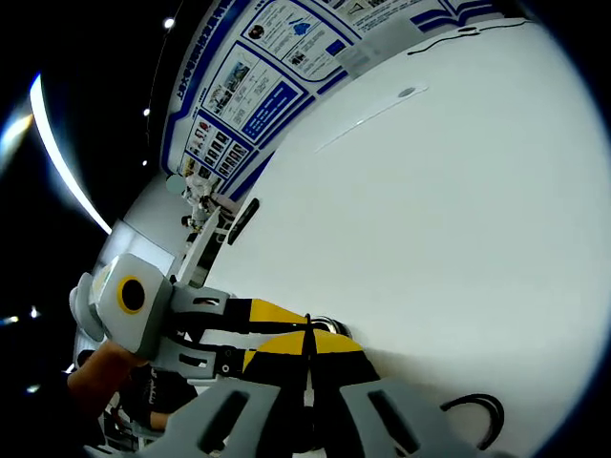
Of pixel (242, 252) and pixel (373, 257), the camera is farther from pixel (242, 252).
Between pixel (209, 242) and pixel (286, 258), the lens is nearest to pixel (286, 258).
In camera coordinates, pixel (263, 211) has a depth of 49.9cm.
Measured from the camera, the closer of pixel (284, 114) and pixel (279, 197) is pixel (279, 197).
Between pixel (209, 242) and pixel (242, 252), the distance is 175.1cm.
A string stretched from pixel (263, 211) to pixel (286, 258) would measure 25.7cm.
